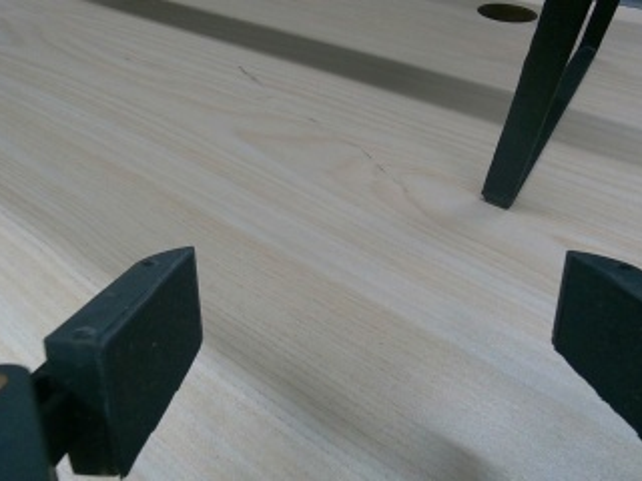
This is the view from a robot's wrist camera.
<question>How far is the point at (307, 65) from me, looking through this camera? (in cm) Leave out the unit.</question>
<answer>26.5</answer>
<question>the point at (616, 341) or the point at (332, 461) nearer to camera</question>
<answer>point at (616, 341)</answer>
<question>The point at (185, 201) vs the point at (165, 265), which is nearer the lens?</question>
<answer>point at (165, 265)</answer>
